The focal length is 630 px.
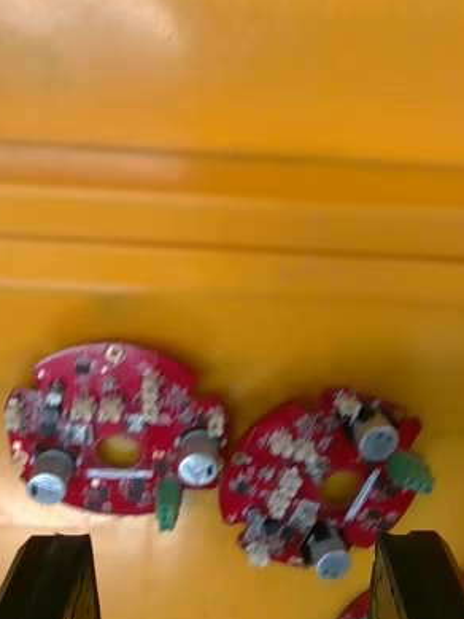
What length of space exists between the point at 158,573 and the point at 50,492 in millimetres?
77

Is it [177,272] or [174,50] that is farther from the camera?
[174,50]

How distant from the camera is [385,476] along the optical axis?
0.913 feet

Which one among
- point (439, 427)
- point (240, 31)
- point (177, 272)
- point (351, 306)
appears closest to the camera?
point (177, 272)

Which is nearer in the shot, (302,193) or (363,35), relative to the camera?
(302,193)

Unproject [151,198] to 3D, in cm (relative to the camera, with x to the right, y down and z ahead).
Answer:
(-2.3, -3.2, 17.6)

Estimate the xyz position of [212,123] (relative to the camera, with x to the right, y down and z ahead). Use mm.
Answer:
(-7, -70, 230)

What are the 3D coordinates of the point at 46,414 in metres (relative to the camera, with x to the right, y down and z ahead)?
(-0.074, 0.042, 0.254)

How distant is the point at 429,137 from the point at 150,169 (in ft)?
0.355

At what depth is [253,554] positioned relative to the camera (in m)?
0.279

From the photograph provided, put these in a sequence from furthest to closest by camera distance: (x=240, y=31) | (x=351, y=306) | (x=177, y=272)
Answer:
(x=351, y=306) > (x=240, y=31) > (x=177, y=272)

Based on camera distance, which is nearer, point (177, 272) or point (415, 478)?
point (177, 272)

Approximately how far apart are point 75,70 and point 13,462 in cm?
16.7

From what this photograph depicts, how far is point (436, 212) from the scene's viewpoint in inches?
7.07

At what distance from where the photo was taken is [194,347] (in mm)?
260

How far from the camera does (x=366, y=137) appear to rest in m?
0.233

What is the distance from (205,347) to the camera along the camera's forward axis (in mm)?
260

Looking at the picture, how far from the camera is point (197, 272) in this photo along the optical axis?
7.23 inches

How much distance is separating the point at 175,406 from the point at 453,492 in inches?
5.33

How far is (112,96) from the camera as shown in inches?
8.91

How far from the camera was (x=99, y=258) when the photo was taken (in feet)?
0.596

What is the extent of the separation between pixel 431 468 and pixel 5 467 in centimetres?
18.9

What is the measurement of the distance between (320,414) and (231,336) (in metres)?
0.048
